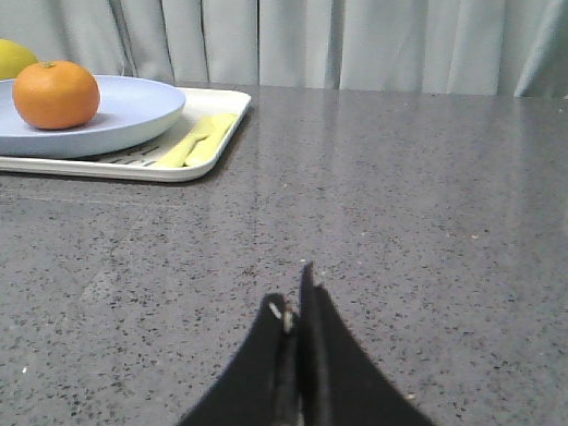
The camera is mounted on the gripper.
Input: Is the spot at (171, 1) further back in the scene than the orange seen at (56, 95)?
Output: yes
